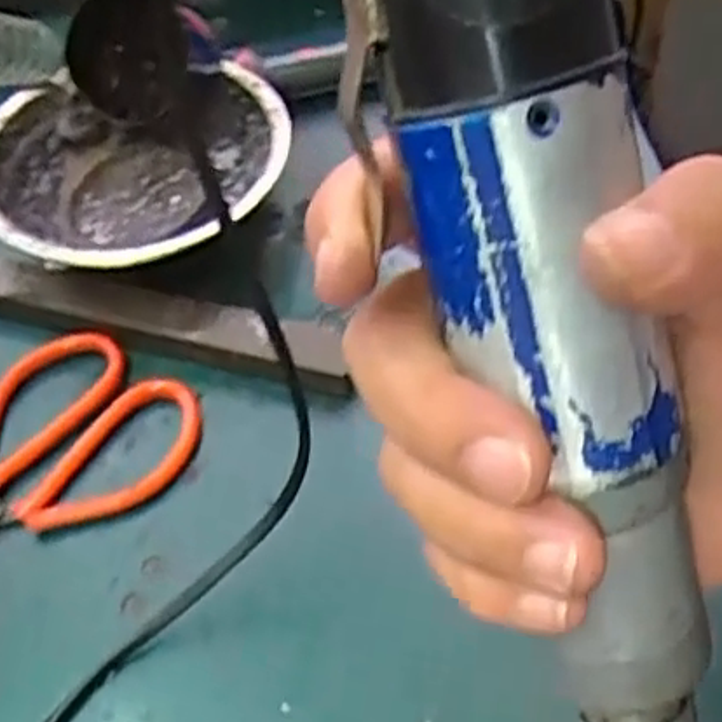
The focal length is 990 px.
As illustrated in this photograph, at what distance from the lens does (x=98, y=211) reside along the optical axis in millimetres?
415

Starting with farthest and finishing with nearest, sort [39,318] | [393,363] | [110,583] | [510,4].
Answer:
[39,318], [110,583], [393,363], [510,4]

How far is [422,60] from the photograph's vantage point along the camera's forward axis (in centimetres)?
15.6

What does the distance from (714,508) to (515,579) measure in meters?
0.055

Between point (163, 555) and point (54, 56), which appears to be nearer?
point (163, 555)

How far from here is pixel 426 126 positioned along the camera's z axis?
0.519 ft

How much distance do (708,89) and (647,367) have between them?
752 millimetres

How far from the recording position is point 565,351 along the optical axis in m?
0.164

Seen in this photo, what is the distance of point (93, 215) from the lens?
41.4cm

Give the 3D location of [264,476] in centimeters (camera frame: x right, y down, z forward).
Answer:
(-3.4, 4.1, 34.9)

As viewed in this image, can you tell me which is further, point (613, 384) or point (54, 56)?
point (54, 56)

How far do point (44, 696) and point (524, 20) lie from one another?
25.8 cm

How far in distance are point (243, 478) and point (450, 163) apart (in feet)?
0.705

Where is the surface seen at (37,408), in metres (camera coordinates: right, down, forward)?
(-0.122, 0.018, 0.374)

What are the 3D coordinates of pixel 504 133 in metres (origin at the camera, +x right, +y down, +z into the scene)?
(0.022, -0.035, 0.153)

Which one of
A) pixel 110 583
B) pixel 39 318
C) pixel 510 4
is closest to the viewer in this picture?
pixel 510 4

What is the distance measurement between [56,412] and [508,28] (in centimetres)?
27.1

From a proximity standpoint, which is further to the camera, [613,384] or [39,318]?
[39,318]

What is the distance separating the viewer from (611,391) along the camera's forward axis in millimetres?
167

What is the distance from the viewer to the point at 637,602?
0.597ft

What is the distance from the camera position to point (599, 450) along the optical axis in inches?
6.68

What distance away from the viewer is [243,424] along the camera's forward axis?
36.9cm

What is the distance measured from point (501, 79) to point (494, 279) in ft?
0.103
